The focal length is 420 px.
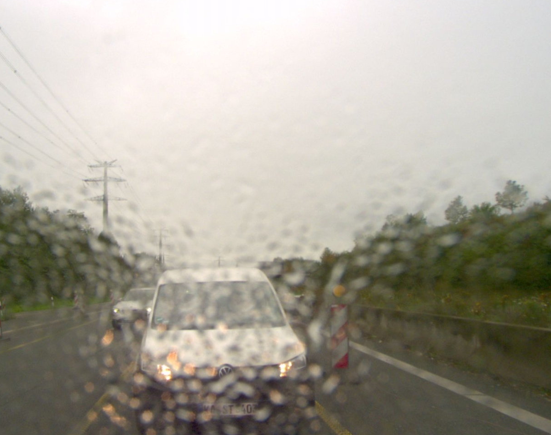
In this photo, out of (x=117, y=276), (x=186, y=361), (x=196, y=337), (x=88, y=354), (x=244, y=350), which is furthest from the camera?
(x=117, y=276)

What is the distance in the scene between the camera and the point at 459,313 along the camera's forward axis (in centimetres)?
889

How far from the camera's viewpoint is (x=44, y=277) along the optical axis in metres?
38.9

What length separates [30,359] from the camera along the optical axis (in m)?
8.43

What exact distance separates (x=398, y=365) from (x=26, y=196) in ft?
237

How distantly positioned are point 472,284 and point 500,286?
3596 mm

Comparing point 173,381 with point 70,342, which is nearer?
point 173,381

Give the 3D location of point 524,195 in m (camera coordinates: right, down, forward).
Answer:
(38.17, -2.53, 78.15)

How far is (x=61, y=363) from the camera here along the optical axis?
8110 mm

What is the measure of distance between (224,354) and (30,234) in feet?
178

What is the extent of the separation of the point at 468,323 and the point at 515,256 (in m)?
50.4

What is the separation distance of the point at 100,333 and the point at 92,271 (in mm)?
47978

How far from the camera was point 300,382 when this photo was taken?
153 inches

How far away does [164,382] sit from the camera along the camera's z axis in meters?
3.36

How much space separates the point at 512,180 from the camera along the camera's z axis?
8005cm

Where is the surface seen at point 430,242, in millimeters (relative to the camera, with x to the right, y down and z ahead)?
(24470, 4854, 76469)

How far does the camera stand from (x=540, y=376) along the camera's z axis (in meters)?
6.16

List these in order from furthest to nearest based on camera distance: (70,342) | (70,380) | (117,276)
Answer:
(117,276)
(70,342)
(70,380)

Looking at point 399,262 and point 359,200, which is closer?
point 359,200

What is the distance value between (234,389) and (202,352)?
2.08ft

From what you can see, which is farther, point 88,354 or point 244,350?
point 88,354

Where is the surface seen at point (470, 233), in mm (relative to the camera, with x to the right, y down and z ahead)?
(27516, 3152, 69518)

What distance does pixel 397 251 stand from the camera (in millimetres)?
82294
